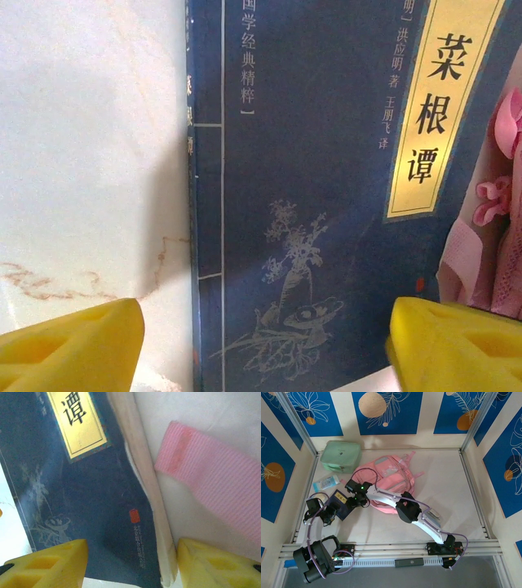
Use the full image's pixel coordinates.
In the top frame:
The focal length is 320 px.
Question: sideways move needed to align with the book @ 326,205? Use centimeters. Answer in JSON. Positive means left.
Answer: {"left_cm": -2.3}

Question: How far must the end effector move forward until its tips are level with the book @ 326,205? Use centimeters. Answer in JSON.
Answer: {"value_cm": 3.8}

